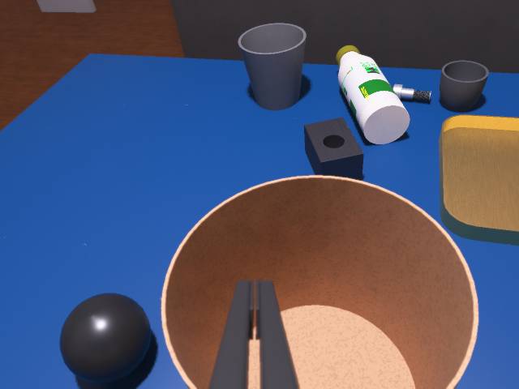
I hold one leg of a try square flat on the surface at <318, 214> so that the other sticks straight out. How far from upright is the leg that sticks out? approx. 90 deg
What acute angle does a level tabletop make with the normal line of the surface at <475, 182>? approx. 90 deg
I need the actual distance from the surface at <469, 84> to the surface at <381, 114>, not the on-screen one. approx. 10.4 centimetres
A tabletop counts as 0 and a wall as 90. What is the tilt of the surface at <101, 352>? approx. 50 deg
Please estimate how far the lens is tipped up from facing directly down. approx. 46 deg
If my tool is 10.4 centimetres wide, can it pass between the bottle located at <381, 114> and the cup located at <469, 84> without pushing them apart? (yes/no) no
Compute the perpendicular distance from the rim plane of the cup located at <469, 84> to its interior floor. approx. 3.6 centimetres
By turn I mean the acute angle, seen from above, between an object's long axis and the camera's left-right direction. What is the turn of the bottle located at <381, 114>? approx. 83 deg
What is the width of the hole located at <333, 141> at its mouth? approx. 2.0 centimetres
